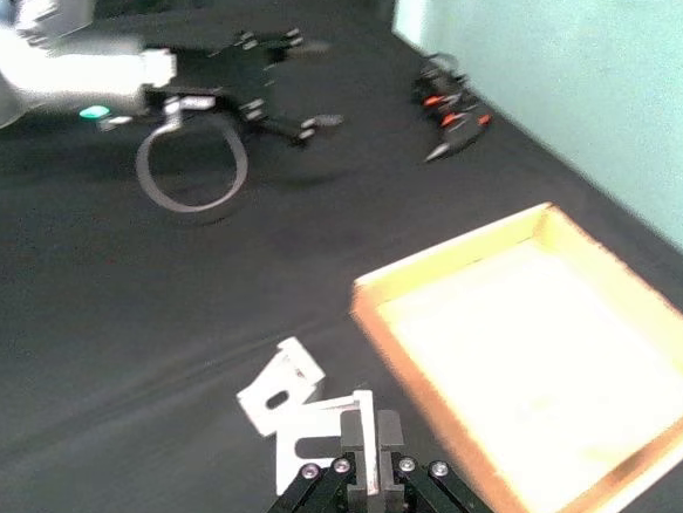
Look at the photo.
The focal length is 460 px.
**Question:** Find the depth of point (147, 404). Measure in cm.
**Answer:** Around 29.4 centimeters.

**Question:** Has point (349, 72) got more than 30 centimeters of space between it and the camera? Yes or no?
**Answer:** Yes

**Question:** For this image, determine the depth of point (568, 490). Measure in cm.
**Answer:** Around 28.9 centimeters.

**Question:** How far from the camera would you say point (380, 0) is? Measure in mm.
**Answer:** 959 millimeters.

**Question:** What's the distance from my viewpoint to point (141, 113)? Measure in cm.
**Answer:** Point (141, 113) sits about 35.0 centimeters away.

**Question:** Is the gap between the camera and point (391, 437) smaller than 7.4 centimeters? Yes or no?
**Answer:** No

